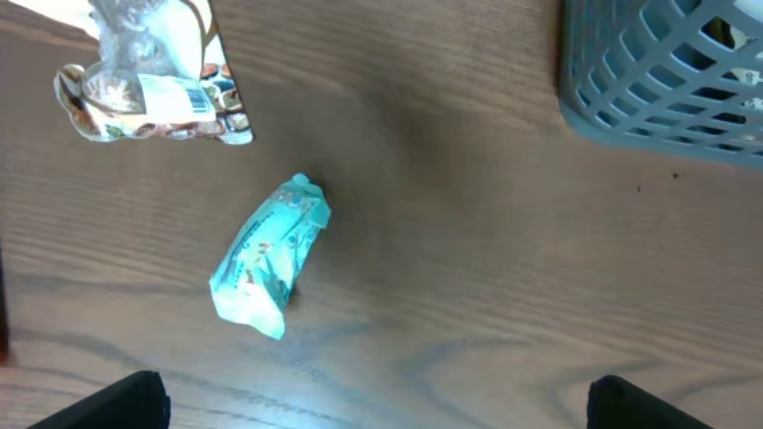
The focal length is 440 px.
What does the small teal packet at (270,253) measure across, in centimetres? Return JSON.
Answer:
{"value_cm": 5.3}
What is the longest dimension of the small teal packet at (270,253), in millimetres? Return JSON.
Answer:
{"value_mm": 125}
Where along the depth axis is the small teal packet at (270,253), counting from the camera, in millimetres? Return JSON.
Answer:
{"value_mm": 296}
